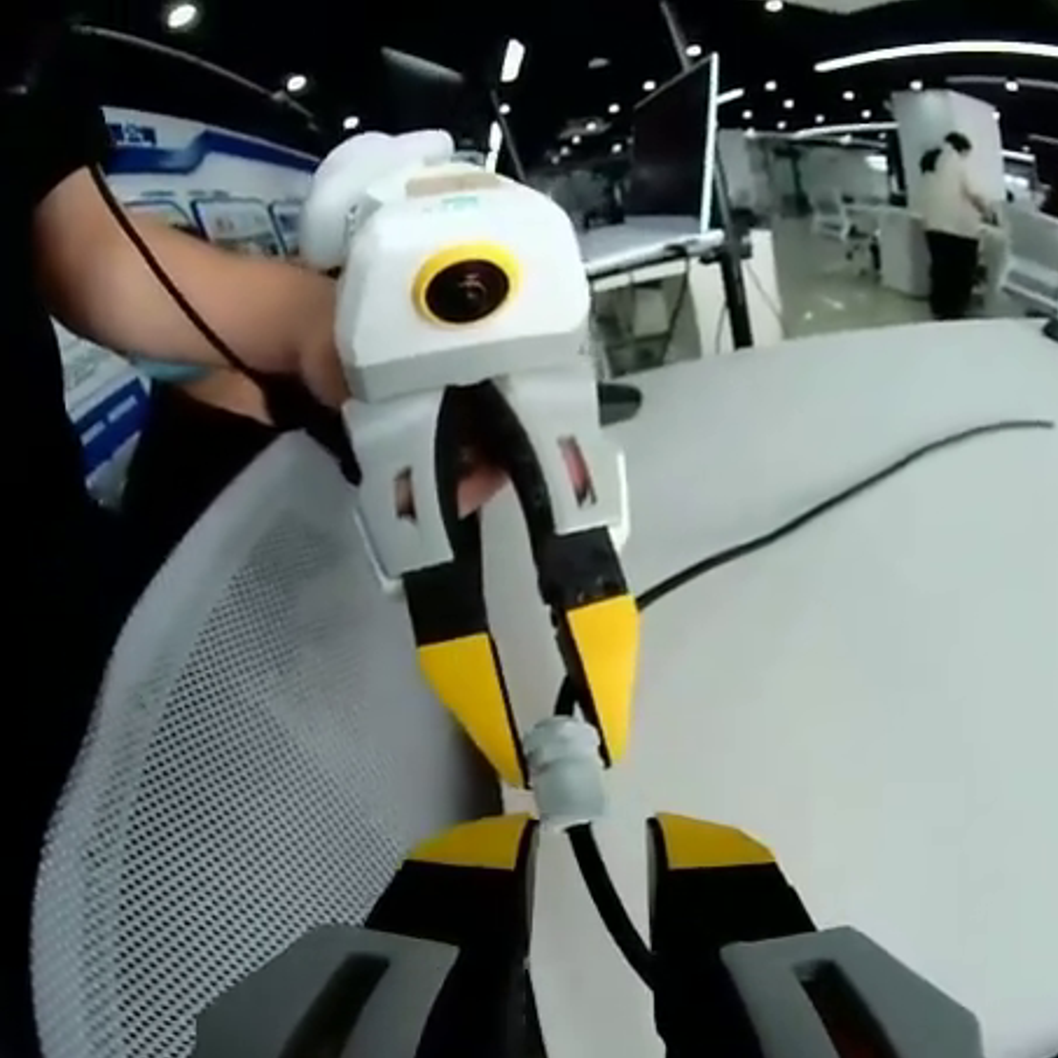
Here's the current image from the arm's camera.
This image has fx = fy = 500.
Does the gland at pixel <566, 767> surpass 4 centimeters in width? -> no
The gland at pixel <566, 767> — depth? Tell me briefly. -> Along the camera's viewing axis, the gland at pixel <566, 767> is 0.123 meters out.
